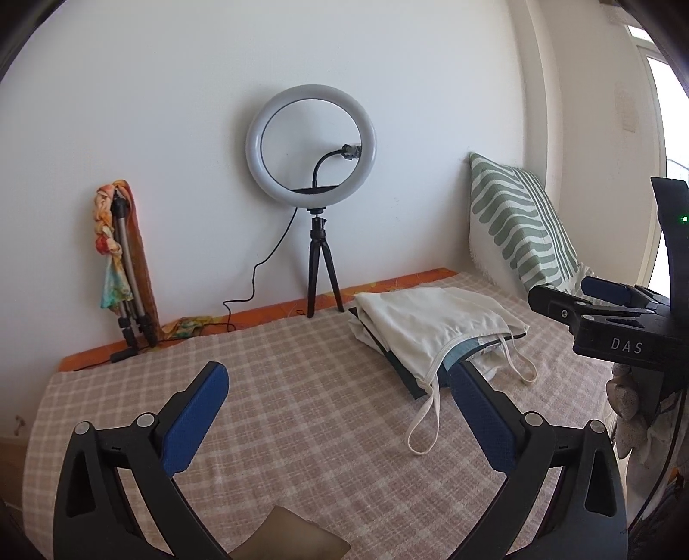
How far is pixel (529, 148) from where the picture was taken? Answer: 88.4 cm.
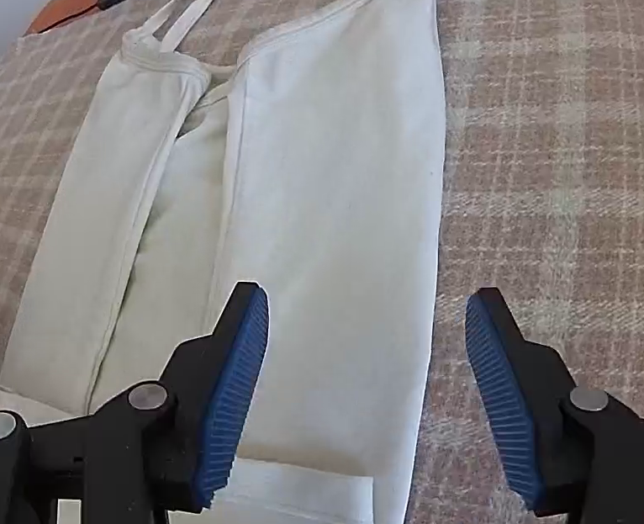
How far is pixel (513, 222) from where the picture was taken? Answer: 16.5 cm.
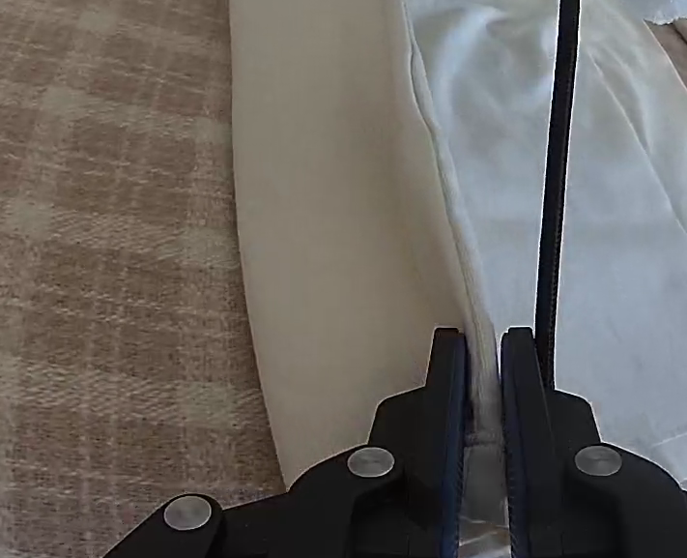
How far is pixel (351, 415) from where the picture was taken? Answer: 12.3 cm.
